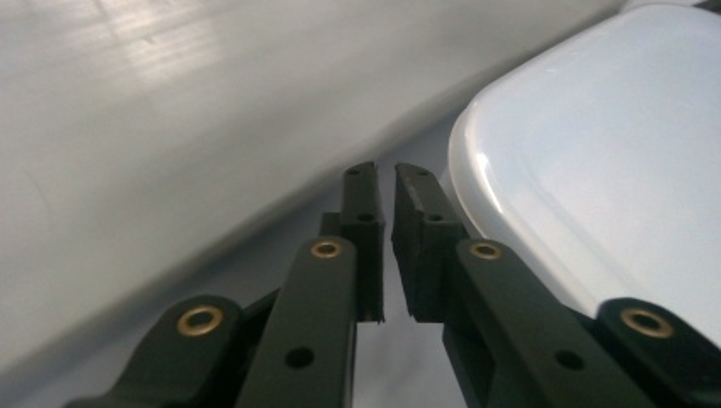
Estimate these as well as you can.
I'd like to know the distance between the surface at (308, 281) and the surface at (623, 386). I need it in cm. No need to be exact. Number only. 5
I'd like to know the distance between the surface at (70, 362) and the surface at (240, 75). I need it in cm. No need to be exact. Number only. 11
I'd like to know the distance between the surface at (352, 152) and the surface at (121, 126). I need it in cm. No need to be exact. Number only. 8
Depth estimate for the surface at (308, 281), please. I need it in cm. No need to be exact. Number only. 7
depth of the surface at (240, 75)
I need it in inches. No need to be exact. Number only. 6
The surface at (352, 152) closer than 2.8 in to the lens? no
